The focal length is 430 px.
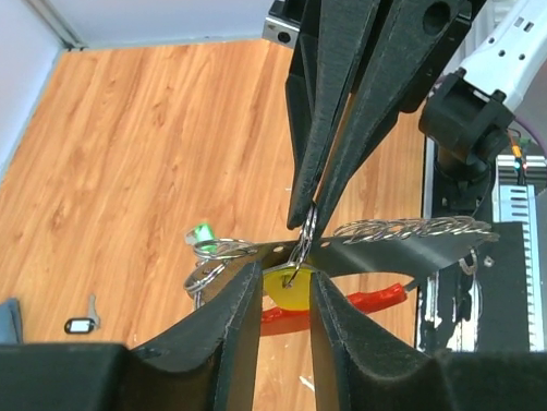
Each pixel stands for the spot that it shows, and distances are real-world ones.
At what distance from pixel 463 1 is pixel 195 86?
0.660m

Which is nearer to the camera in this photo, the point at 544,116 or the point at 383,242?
the point at 383,242

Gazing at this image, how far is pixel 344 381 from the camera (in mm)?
60

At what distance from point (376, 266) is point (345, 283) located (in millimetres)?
353

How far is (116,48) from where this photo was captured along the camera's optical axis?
2.770ft

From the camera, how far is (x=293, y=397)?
1.568 feet

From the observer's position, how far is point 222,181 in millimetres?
639

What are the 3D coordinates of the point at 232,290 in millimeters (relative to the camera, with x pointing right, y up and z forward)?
(-11, -23, 114)

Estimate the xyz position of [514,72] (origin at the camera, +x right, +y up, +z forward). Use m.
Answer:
(0.229, 0.126, 0.400)

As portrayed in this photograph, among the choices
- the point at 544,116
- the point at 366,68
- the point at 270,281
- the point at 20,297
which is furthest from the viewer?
the point at 20,297

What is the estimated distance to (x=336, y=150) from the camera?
0.143 m

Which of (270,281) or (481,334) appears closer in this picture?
(270,281)

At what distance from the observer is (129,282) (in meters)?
0.602

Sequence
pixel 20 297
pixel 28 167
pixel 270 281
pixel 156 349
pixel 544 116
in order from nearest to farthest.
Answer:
pixel 156 349
pixel 270 281
pixel 544 116
pixel 20 297
pixel 28 167

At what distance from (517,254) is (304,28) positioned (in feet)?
1.421

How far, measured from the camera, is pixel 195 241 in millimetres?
602

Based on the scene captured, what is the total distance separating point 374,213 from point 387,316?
0.447 feet

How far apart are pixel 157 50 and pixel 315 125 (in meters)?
0.753

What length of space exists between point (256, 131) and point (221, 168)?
8.0cm

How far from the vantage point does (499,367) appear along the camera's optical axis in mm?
33

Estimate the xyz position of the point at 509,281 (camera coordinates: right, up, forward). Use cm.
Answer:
(27.0, -8.7, 47.3)

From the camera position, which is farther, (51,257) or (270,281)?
(51,257)

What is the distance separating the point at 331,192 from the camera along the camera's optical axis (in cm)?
14.6
